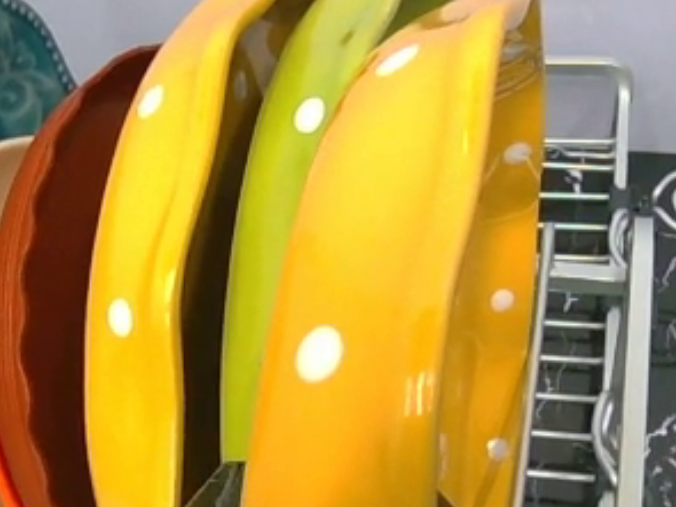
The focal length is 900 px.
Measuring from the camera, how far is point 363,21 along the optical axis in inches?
7.15

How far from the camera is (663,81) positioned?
1.918ft

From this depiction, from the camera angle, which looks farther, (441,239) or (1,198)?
(1,198)

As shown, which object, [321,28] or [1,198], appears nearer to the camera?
[321,28]

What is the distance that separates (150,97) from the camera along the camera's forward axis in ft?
0.600

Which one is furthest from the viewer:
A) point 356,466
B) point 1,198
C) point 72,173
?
point 1,198

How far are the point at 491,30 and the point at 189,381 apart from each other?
84 millimetres

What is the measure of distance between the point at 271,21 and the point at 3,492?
0.137m

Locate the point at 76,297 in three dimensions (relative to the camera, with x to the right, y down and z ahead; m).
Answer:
(-0.059, 0.010, 0.202)

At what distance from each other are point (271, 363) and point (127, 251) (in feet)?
0.232

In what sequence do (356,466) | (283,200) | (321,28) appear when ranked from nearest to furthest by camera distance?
(356,466)
(283,200)
(321,28)

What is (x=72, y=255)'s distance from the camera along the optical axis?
0.203 meters

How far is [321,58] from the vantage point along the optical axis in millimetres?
177

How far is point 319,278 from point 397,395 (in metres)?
0.017

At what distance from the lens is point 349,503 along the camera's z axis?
0.097 meters

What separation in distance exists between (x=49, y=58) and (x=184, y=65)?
16.7cm

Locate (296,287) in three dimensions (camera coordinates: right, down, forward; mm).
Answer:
(-5, 4, 107)

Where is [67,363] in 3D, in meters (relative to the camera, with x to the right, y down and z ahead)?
(-0.061, 0.025, 0.199)

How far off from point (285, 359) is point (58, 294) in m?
0.111

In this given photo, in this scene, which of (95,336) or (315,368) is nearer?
(315,368)

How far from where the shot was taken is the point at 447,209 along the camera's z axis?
0.341ft

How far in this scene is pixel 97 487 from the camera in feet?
0.576

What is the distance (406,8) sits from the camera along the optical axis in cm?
19.6
